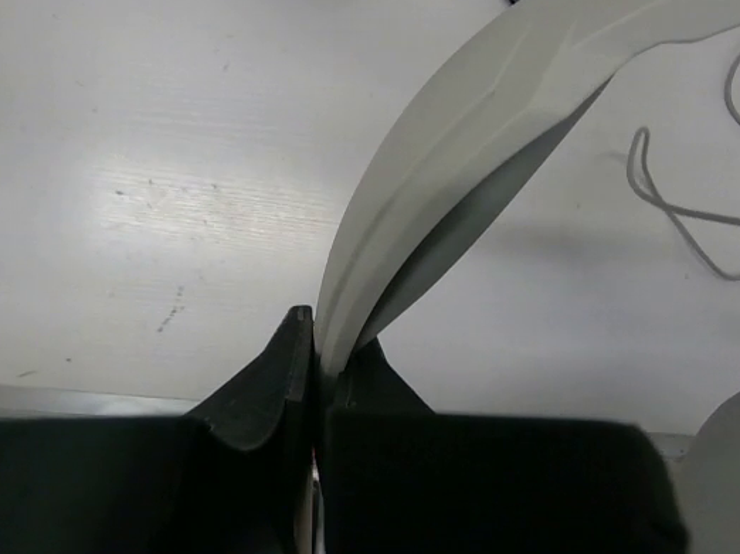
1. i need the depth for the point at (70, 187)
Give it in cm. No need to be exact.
43 centimeters
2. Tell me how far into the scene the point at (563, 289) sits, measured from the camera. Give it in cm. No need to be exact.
48 centimeters
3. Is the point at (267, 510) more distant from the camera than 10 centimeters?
No
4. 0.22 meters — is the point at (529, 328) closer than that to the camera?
No
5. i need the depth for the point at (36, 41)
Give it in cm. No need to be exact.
43 centimeters
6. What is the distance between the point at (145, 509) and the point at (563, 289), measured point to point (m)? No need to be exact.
0.48 meters
